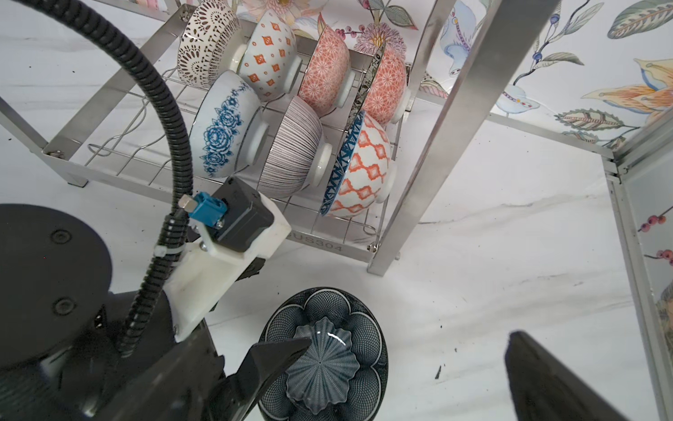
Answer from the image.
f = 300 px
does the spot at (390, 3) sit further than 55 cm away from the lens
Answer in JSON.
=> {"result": false}
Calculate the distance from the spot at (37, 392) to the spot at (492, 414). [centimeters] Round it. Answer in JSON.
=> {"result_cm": 35}
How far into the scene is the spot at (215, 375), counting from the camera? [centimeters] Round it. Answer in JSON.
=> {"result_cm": 20}
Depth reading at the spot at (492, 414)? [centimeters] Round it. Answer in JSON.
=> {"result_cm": 32}
